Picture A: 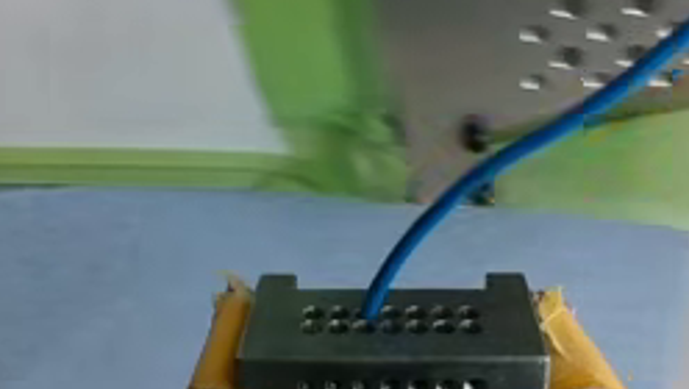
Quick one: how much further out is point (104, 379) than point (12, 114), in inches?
About 4.4 in

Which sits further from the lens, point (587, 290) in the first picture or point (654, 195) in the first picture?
Point (587, 290) in the first picture

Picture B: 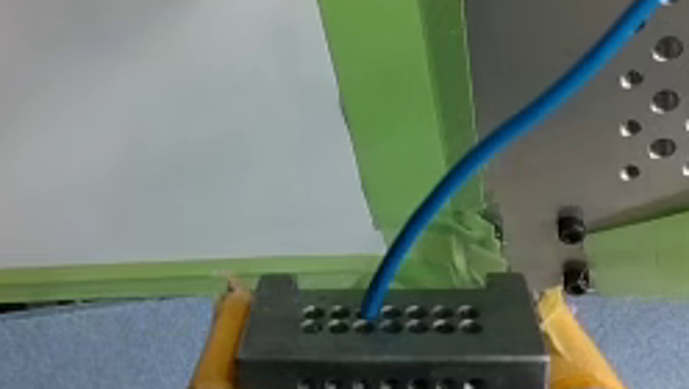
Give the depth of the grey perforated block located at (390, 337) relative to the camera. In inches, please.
About 4.5 in

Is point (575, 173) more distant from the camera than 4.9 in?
Yes

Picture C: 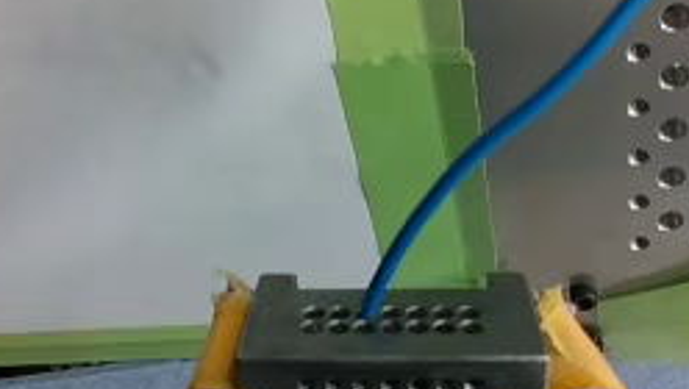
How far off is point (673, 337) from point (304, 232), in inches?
About 5.8 in

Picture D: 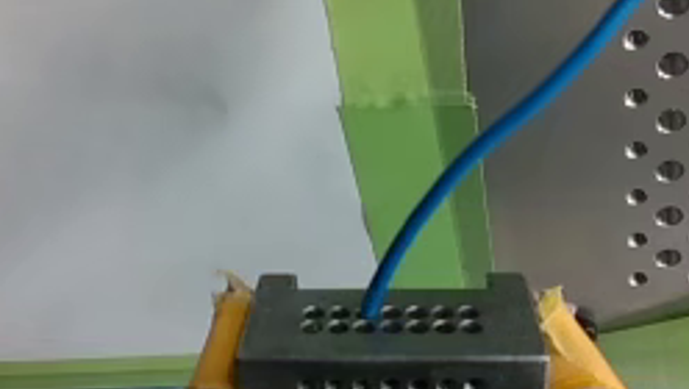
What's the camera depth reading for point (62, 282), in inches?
About 14.1 in

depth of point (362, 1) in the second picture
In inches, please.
About 10.0 in

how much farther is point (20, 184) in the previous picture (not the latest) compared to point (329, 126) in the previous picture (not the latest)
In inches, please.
About 1.8 in

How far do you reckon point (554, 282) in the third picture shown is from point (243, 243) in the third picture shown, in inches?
About 4.8 in

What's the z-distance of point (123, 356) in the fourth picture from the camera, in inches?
About 15.3 in

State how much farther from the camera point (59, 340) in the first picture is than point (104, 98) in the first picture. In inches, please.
About 4.4 in

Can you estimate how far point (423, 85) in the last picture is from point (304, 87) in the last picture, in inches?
About 1.5 in

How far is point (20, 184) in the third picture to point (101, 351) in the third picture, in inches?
About 4.1 in

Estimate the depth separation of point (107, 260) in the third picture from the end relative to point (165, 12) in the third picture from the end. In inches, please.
About 3.9 in

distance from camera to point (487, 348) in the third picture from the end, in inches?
About 4.4 in

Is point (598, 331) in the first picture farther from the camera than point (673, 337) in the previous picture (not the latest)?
Yes

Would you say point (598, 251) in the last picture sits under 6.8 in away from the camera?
No

